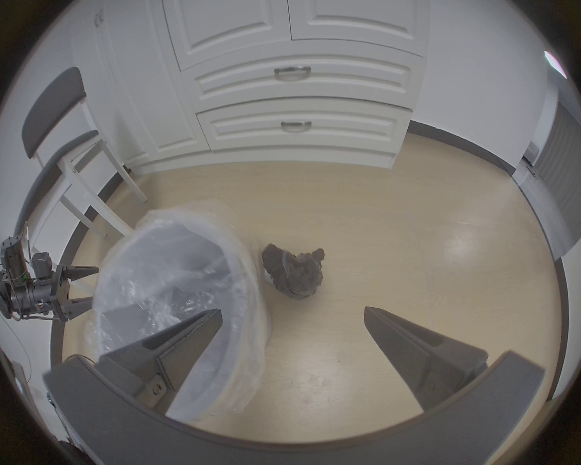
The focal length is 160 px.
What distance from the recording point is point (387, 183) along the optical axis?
52.5 cm

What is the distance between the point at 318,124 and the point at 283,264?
0.51 m

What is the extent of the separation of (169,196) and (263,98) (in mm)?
577

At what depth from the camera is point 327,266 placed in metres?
0.38

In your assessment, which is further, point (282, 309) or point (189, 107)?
point (189, 107)

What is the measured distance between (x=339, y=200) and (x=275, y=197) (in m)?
0.21

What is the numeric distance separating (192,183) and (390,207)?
81.9cm

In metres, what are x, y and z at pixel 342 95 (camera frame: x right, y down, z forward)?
(0.161, -0.427, 0.374)

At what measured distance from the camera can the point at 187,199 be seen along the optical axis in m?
0.57

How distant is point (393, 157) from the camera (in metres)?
0.52

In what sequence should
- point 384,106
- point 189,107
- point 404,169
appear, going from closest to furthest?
point 384,106 < point 189,107 < point 404,169

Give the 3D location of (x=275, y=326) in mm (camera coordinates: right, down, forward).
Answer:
(-33, 203, 308)

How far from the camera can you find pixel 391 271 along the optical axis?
35.0 centimetres

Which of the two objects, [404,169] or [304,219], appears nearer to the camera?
[304,219]

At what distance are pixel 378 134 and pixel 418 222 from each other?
33.7 centimetres

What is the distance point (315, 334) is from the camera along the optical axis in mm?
292

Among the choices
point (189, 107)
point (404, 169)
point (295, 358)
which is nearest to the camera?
point (295, 358)

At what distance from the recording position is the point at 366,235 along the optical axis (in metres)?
0.41

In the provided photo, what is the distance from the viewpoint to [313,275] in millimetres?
190

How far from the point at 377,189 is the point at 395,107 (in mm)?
292

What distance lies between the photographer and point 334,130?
48.8 cm

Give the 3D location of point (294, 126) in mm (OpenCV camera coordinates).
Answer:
(14, -385, 503)

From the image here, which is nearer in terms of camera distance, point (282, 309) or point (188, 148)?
point (282, 309)
